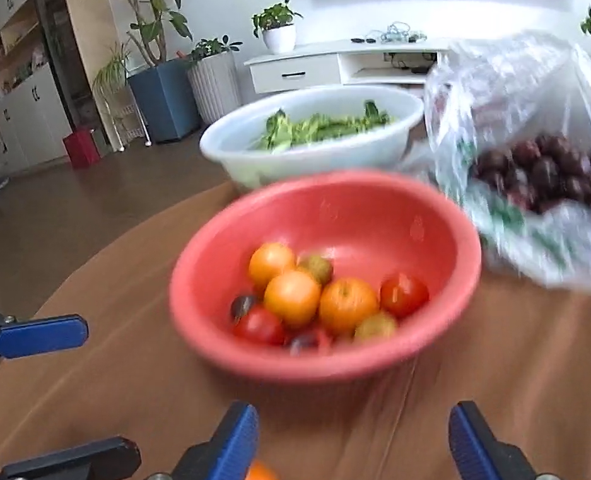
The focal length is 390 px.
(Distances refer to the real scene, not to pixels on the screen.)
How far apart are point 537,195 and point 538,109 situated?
3.68 inches

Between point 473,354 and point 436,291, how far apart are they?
4.7 cm

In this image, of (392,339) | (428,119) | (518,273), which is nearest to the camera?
(392,339)

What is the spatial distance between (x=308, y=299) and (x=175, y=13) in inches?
98.33

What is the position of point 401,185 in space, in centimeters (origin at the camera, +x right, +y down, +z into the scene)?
(7.9, -4.3, 28.4)

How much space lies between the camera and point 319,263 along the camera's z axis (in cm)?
27.4

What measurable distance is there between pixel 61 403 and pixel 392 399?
0.257 m

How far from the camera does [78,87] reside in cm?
265.8

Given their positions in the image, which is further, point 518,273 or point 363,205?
point 363,205

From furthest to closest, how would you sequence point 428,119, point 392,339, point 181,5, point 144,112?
point 144,112 > point 181,5 > point 428,119 > point 392,339

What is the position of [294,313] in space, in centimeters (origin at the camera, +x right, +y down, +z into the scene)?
(-0.1, 4.6, 24.1)

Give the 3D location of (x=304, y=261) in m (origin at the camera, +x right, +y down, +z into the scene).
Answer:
(0.006, 0.016, 0.281)

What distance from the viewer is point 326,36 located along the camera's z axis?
2022 millimetres

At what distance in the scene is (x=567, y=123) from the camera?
303 mm

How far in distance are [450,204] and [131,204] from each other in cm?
185.1

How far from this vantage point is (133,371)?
26.2 centimetres

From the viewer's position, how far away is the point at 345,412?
0.656 ft

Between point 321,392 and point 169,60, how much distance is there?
251.7cm

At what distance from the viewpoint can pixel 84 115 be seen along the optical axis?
110.42 inches

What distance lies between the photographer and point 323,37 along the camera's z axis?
203.1cm

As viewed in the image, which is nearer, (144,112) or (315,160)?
(315,160)

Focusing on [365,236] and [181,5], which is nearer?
[365,236]

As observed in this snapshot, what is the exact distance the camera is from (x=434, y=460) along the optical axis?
0.163 m
